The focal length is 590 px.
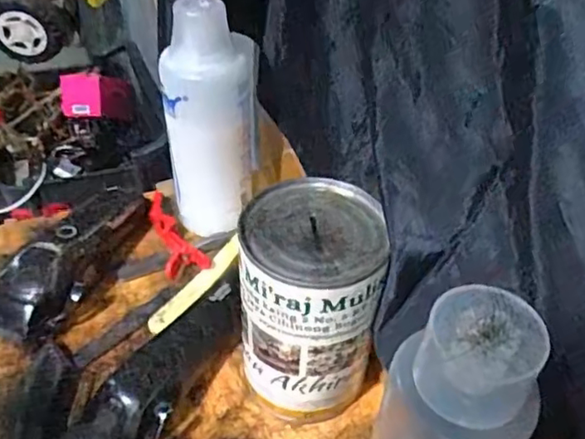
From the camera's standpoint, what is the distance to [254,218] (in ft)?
1.113

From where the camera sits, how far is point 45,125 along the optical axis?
1.098 m

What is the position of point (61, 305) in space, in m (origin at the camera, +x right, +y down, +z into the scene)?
(-0.160, 0.061, 0.423)

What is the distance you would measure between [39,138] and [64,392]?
30.80 inches

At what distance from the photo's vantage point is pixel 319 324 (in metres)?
0.321

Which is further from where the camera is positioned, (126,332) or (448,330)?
(126,332)

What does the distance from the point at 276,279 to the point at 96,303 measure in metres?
0.210

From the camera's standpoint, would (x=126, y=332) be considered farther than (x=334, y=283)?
Yes

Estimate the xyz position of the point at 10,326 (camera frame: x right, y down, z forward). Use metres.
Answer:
(-0.194, 0.074, 0.420)

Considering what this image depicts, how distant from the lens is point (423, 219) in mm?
308

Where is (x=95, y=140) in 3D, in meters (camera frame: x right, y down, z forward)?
(-0.345, -0.137, 1.076)

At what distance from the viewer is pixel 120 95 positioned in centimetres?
111.0

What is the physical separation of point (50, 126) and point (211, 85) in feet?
2.482

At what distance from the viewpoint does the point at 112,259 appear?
501 mm

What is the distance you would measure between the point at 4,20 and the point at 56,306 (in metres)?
1.128

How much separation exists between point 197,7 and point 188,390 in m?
0.254

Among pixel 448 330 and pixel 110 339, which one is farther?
pixel 110 339

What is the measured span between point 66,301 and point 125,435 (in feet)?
0.370

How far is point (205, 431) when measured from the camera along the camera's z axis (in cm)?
38.8

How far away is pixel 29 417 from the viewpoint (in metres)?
0.381

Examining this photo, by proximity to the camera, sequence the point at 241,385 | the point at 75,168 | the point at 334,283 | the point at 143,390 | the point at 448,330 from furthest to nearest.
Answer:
the point at 75,168 > the point at 241,385 > the point at 143,390 > the point at 334,283 > the point at 448,330

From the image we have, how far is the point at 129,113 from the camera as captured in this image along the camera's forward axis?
43.31 inches

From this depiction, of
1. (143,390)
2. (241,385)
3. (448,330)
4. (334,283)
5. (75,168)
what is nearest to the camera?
(448,330)
